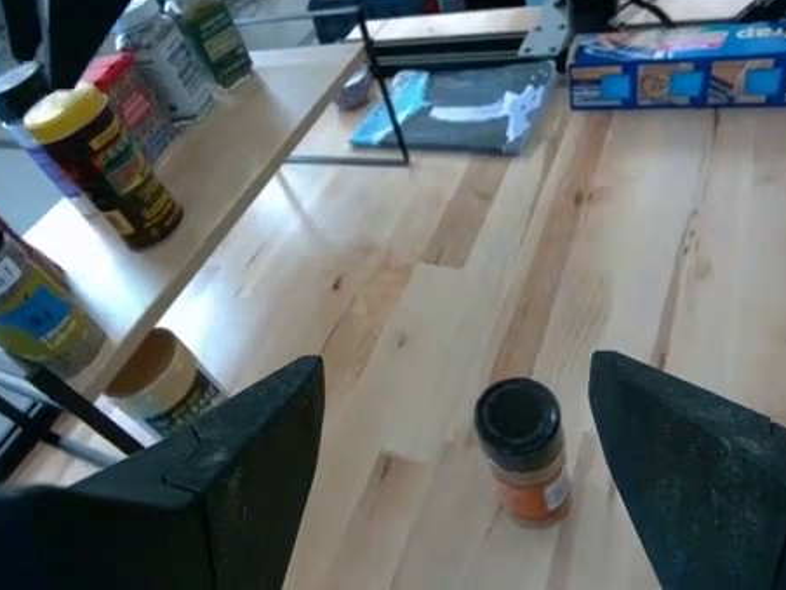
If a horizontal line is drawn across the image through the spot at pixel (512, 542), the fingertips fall above it.
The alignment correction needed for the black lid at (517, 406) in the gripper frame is 5 cm to the right and 11 cm down.
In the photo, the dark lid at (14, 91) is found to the left of the gripper.
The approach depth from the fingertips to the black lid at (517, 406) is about 16 cm.
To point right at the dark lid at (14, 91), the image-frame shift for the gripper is up.
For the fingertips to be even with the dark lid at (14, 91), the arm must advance 30 cm.
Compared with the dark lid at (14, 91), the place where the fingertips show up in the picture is lower.
